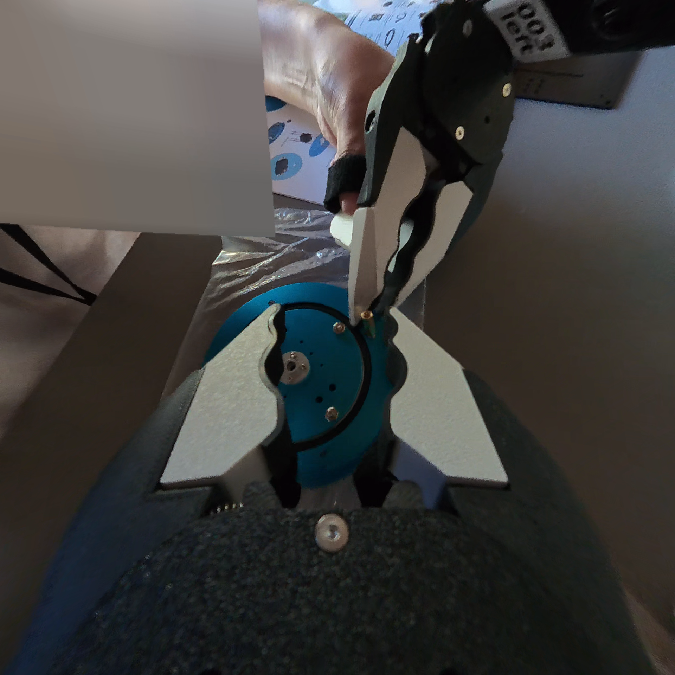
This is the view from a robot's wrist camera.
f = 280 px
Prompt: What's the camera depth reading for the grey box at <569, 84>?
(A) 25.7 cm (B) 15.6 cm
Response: A

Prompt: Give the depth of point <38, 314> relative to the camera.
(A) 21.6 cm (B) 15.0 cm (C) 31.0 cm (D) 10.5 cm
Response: A

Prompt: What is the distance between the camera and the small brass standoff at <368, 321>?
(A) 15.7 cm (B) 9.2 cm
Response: A

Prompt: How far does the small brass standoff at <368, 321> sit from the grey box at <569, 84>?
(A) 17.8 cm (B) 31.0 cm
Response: B

